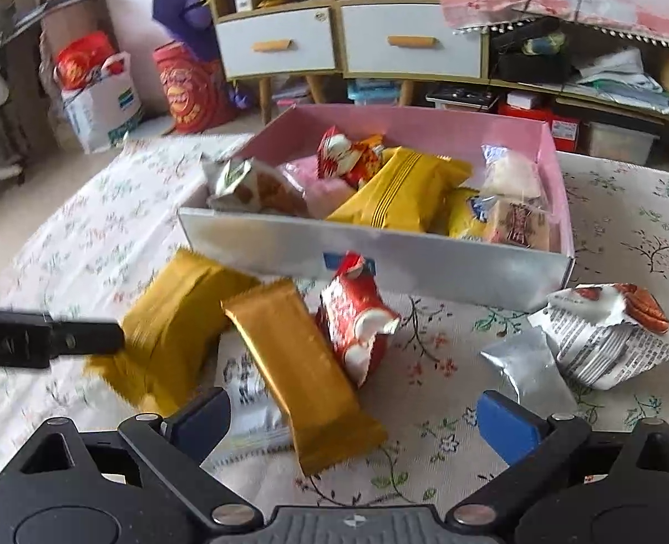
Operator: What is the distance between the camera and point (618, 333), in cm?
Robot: 14.7
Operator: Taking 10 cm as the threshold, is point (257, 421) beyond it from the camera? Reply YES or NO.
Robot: YES
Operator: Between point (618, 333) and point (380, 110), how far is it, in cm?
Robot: 30.2
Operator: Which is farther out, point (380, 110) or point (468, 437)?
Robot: point (380, 110)
